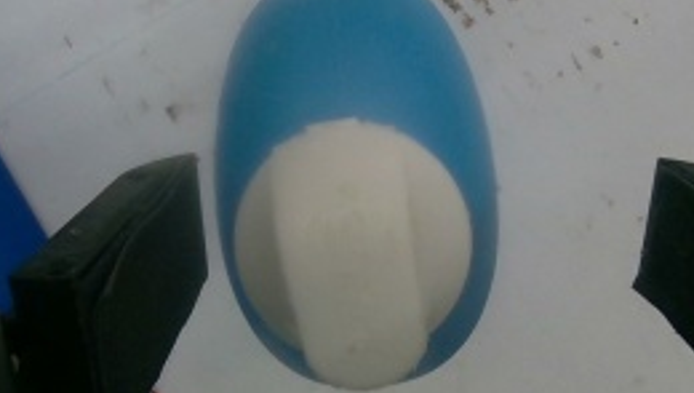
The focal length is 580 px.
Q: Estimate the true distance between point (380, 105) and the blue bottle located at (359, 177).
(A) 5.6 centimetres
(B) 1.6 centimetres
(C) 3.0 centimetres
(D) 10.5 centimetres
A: (B) 1.6 centimetres
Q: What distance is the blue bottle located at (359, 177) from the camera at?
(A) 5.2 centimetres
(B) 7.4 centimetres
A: (B) 7.4 centimetres
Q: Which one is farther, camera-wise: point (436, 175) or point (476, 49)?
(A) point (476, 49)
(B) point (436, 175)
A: (A) point (476, 49)
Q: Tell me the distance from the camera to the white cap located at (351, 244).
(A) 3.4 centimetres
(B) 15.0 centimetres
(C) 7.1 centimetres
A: (C) 7.1 centimetres
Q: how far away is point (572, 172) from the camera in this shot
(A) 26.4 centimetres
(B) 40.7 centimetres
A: (A) 26.4 centimetres
